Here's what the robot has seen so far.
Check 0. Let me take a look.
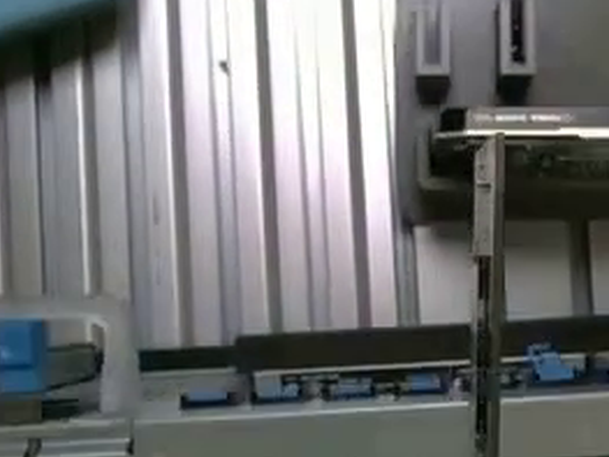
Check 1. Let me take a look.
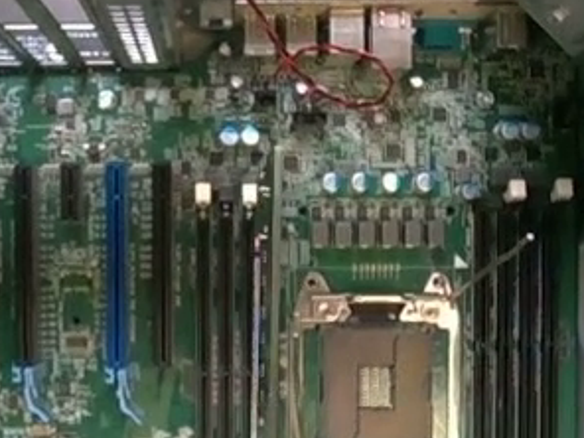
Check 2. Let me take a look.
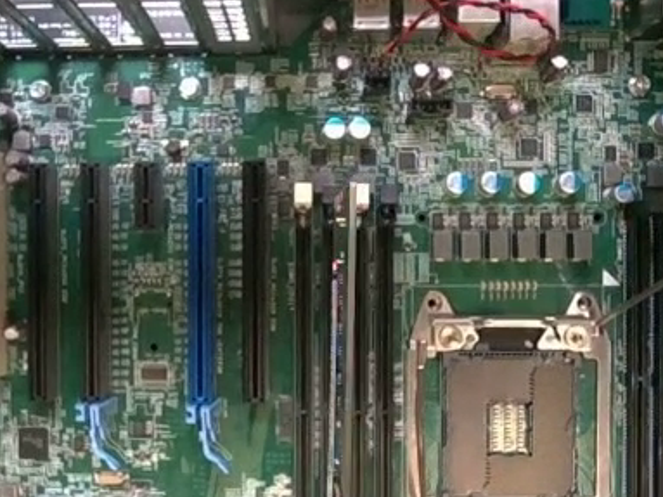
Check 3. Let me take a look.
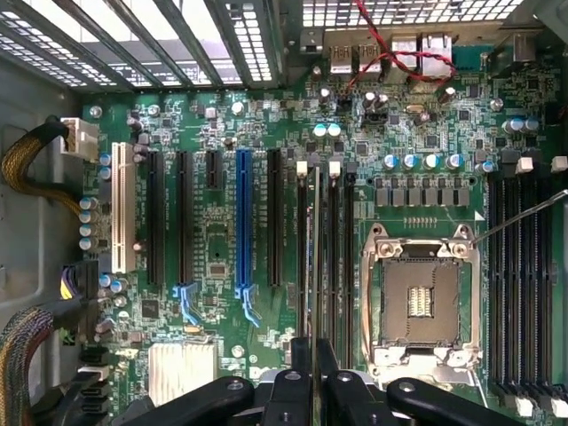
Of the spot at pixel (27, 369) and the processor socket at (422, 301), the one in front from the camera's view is the spot at pixel (27, 369).
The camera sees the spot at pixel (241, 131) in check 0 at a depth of 0.42 meters.
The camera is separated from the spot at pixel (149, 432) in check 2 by 0.26 meters.
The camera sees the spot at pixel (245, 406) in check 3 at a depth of 0.09 meters.
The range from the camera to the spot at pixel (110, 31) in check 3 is 0.17 meters.
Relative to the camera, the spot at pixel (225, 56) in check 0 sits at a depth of 0.43 meters.
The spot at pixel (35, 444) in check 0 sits 0.25 meters from the camera.
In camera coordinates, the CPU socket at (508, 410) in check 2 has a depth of 0.26 meters.
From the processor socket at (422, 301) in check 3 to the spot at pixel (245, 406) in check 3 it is 0.17 meters.
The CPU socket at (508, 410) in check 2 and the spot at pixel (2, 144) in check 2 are 0.22 meters apart.
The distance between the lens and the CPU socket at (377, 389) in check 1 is 0.36 meters.
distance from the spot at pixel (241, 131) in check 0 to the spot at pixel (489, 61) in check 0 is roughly 0.12 meters
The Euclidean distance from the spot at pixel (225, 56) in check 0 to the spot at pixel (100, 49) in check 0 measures 0.06 meters.
